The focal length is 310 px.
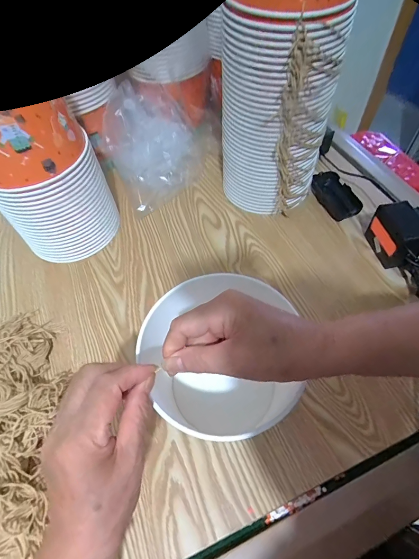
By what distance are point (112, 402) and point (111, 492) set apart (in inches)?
2.13

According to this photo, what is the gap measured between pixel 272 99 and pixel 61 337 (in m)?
0.444

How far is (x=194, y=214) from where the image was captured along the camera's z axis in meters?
0.590

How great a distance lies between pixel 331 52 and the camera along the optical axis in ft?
1.235

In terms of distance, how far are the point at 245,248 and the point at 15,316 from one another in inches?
15.04

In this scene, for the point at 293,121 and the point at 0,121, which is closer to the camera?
the point at 0,121

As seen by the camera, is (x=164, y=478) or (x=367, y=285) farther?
(x=367, y=285)

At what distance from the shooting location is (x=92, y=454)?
19.4 centimetres

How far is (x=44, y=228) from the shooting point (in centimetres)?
48.6

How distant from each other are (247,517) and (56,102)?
1.735ft

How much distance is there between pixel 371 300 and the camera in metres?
0.466

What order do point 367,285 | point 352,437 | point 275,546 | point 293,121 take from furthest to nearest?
point 367,285 → point 293,121 → point 352,437 → point 275,546

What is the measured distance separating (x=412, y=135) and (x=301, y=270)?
2487mm

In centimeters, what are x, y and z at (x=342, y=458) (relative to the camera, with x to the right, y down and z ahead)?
(15.4, 20.7, 36.1)

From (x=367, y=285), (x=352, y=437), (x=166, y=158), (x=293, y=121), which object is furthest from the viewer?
(x=166, y=158)

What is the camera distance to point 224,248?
1.774ft

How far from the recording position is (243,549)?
329 millimetres

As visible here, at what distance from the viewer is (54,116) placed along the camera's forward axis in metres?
0.383

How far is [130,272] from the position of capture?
0.519 m

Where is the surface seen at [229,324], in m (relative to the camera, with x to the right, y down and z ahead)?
(0.015, 0.034, 0.232)

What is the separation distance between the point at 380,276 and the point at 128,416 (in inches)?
17.19

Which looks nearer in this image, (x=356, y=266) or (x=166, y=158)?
(x=356, y=266)

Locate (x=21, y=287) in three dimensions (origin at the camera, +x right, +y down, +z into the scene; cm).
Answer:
(-30.8, 1.3, 51.2)
